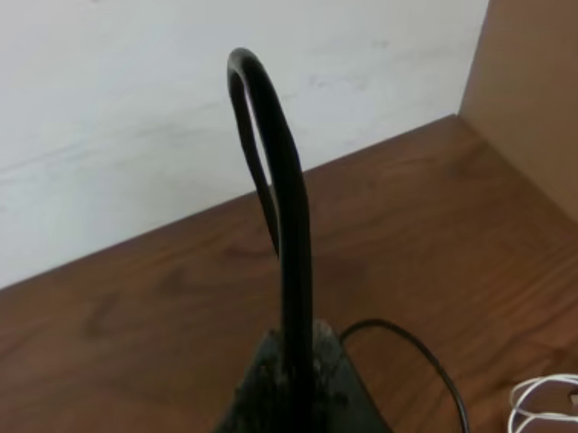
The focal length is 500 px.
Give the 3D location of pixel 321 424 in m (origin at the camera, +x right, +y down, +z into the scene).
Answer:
(0.004, 0.026, 0.062)

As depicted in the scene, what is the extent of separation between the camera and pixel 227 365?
50.0 centimetres

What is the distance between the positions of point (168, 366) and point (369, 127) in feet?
1.262

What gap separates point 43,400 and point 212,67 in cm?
36.1

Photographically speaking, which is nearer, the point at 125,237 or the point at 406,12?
the point at 406,12

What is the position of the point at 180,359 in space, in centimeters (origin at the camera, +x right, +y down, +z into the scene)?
(-10.9, 14.4, 50.4)

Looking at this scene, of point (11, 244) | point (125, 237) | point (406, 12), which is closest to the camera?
point (11, 244)

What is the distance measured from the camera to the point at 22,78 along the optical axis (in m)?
0.400

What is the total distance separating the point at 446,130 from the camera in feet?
2.347

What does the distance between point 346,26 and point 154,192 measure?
10.94 inches

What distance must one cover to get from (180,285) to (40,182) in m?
0.183

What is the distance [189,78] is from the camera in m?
0.474

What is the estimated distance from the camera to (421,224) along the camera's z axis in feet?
1.993

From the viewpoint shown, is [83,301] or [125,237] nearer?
[83,301]

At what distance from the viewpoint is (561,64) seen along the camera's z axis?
1.740 ft

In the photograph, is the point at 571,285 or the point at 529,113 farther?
the point at 529,113

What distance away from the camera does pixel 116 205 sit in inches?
21.36

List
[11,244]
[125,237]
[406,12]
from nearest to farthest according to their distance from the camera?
[11,244]
[406,12]
[125,237]

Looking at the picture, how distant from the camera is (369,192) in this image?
2.104 ft

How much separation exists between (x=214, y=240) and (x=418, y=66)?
1.093ft

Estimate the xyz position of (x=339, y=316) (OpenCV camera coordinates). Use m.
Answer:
(0.054, 0.106, 0.531)

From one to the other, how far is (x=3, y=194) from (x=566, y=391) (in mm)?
569

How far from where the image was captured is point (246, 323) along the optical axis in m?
0.528
